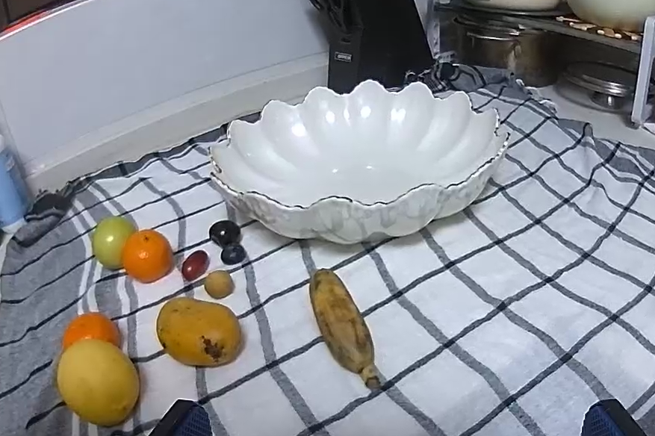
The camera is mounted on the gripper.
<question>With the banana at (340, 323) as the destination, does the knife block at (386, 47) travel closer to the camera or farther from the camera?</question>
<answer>closer</answer>
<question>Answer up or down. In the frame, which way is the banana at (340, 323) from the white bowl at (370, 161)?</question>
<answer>down</answer>
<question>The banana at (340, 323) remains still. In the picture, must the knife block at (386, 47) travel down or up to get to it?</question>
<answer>down</answer>
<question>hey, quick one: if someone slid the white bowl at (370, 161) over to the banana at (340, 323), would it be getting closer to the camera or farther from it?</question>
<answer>closer</answer>
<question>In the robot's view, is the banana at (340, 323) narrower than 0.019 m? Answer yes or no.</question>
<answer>No.</answer>
